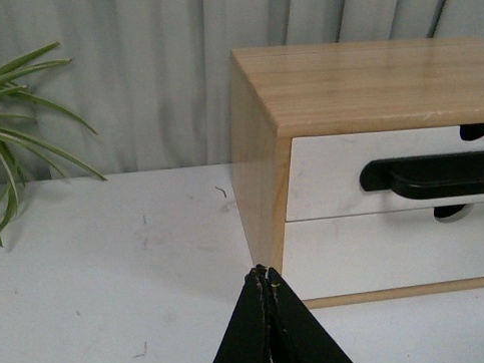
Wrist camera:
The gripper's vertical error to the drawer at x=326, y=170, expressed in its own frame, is 3.3 in down.
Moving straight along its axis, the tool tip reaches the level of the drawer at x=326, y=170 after 8.0 in.
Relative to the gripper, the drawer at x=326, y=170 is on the right.
